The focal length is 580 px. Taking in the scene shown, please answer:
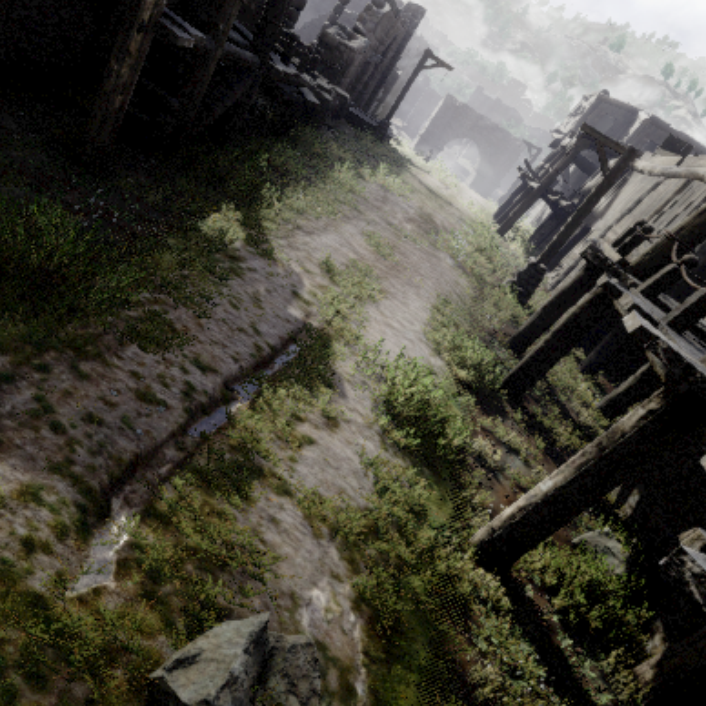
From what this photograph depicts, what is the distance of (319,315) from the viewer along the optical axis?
8.48m

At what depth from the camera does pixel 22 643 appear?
313 cm

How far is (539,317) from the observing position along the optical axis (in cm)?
1240

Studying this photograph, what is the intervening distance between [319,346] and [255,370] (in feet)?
4.51

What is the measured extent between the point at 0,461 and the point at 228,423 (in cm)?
206

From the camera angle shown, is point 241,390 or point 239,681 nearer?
point 239,681

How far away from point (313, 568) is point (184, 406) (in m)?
1.83

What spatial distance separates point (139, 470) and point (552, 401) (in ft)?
29.9

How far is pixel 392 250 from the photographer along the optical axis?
13195 mm

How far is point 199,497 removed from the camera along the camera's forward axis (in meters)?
4.60

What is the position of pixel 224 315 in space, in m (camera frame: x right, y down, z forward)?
(-1.57, -0.47, 6.92)

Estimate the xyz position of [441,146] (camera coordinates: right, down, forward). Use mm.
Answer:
(7039, -16930, 46925)

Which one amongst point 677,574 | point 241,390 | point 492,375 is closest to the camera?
point 677,574

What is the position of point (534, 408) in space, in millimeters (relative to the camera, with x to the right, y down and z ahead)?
(3199, 955, 10761)

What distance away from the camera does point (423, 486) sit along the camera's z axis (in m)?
6.61

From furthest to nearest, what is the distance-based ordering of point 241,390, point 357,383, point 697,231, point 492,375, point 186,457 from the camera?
1. point 492,375
2. point 697,231
3. point 357,383
4. point 241,390
5. point 186,457

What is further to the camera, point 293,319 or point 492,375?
point 492,375

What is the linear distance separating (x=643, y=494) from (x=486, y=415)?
2456mm

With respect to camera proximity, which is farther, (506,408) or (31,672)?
(506,408)

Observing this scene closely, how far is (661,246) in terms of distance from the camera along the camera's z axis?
9102 millimetres

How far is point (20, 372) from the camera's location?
4.48 m

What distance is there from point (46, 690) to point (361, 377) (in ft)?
16.7

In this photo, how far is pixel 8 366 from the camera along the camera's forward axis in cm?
446
